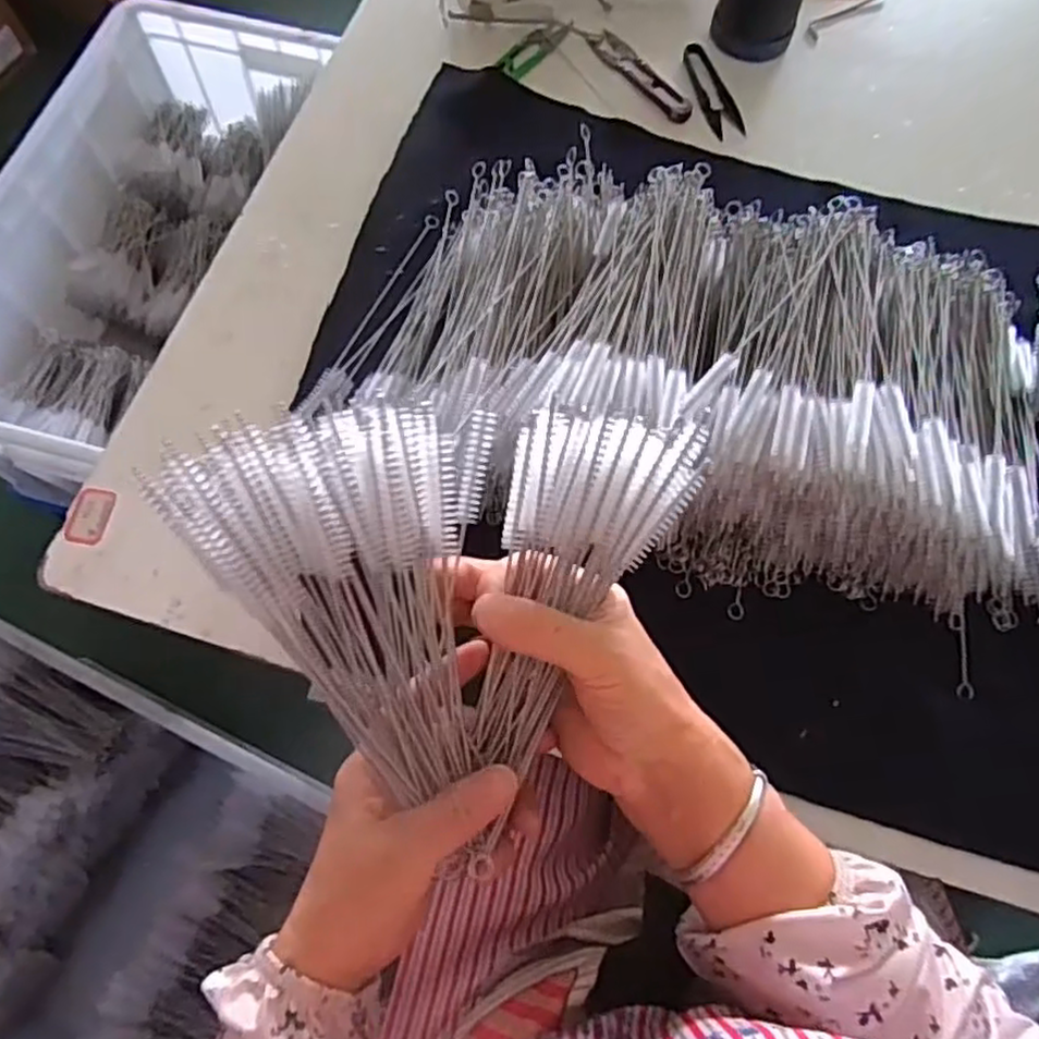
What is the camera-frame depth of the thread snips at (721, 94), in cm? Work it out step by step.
Opposite edges: (694, 43), (743, 136)
Real size across the view ≈ 8.8 cm
Apparent size = sqrt((743 - 694)^2 + (136 - 43)^2) = 105 px
Focal length ≈ 760 px
Distance from the camera = focal length * real size / apparent size = 760 * 8.8 / 105 = 63.7 cm
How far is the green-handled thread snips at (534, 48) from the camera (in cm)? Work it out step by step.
Opposite edges: (505, 75), (565, 23)
Real size across the view ≈ 6.7 cm
Apparent size = sqrt((565 - 505)^2 + (75 - 23)^2) = 79 px
Distance from the camera = focal length * real size / apparent size = 760 * 6.7 / 79 = 64.5 cm
